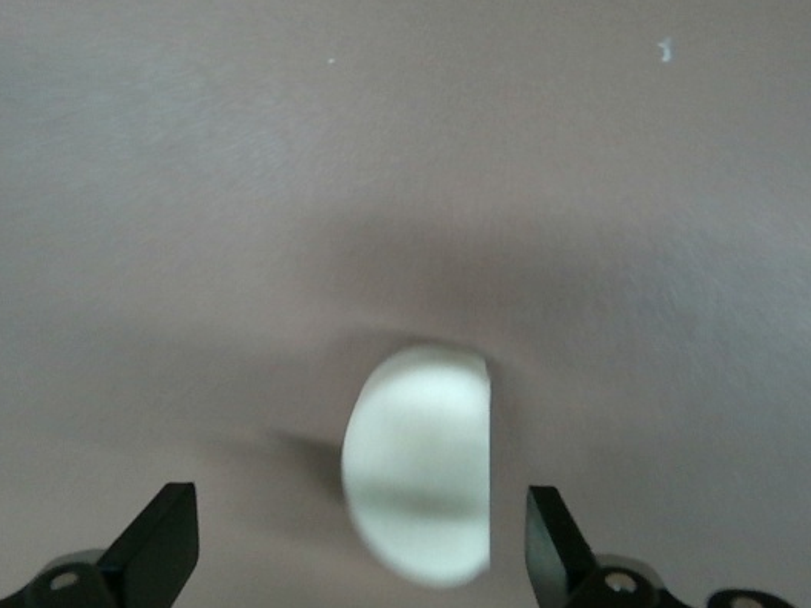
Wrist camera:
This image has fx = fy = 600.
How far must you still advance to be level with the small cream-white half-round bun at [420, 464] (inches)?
0.2 inches more.

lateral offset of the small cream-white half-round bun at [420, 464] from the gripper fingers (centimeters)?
About 1.7 centimeters to the right.

